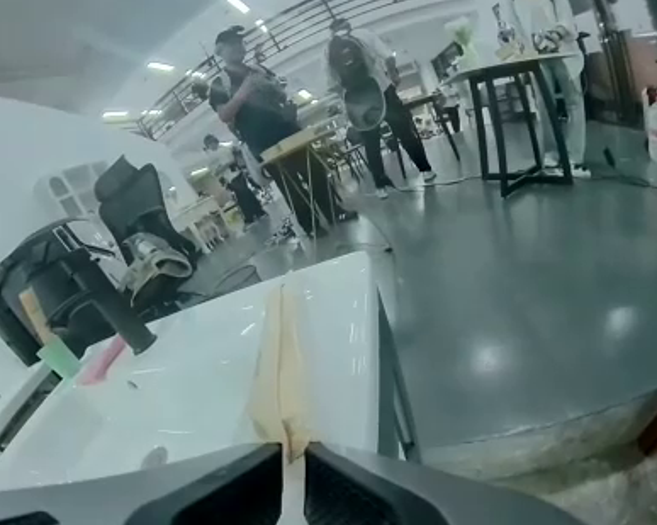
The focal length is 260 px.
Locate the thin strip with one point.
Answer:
(279, 350)

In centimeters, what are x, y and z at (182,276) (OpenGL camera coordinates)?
(-71.8, -4.6, -114.6)

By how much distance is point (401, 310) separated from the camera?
989mm

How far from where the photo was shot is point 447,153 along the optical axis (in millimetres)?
3180

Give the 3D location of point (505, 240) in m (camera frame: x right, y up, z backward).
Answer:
(0.839, 0.132, -1.144)

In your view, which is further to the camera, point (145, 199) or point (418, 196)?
point (418, 196)

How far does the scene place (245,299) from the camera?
1.032 ft

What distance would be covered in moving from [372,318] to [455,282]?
3.127 ft

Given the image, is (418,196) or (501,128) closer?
(501,128)

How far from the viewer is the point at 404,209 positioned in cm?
199.1

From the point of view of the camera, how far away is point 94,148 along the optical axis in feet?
8.44

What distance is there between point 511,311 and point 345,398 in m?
0.88

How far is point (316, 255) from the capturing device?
180.8 cm

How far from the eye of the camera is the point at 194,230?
390.9 cm

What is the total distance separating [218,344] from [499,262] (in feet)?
3.78

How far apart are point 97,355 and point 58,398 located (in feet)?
0.48

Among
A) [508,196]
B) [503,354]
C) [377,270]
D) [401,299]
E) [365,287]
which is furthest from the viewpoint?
[508,196]

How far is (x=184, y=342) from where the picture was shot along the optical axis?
293 millimetres
